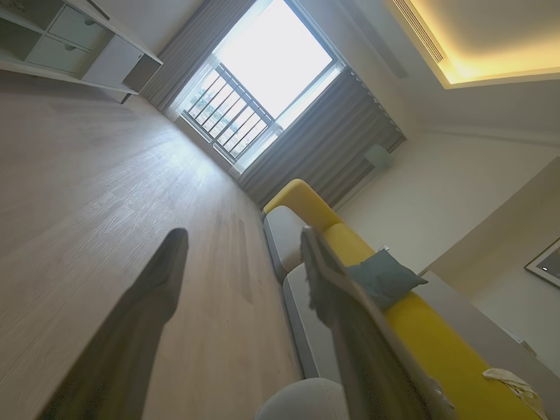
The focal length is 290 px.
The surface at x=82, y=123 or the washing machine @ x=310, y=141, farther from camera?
not found
Give the pixel coordinates of a yellow-backed sofa.
x=406, y=315
Work out whether the surface at x=437, y=260 or the surface at x=327, y=48 is the more distant one.
the surface at x=327, y=48
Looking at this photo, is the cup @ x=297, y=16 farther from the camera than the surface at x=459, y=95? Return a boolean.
not visible
